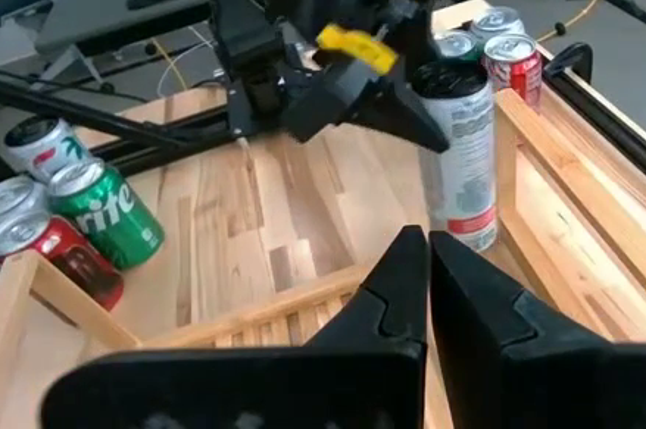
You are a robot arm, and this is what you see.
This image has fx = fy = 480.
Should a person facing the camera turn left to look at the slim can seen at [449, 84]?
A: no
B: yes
B

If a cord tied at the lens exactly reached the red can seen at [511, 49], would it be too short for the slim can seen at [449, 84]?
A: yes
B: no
B

